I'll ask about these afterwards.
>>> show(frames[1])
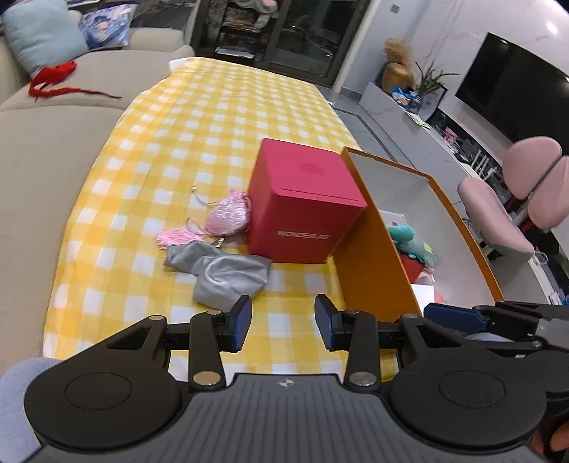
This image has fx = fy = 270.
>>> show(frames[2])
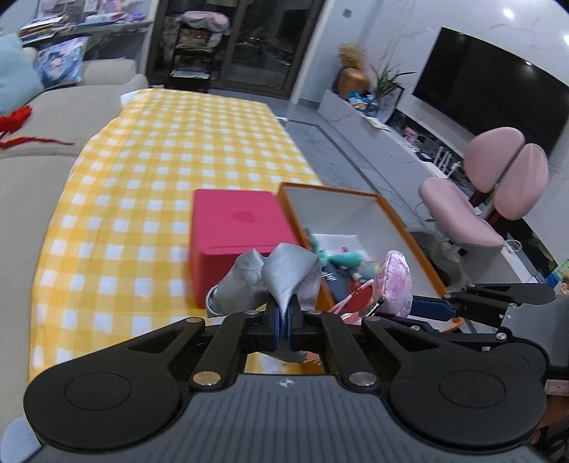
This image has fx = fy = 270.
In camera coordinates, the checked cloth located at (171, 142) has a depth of 61.4 cm.
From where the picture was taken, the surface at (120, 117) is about 63.9 cm away.
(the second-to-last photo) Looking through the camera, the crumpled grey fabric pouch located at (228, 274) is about 28.6 cm away.
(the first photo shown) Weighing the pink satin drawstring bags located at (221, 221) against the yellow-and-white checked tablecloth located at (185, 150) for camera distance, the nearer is the pink satin drawstring bags.
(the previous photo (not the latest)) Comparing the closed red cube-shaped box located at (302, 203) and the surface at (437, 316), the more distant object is the closed red cube-shaped box located at (302, 203).
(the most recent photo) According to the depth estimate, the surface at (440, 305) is 17.6 cm from the camera.
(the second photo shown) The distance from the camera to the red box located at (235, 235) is 29.2 cm.
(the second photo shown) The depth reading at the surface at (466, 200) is 102.2 cm.
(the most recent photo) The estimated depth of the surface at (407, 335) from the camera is 7.9 cm.
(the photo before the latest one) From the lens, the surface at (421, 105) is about 190.2 cm away.
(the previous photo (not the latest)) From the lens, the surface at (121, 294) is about 24.5 cm away.
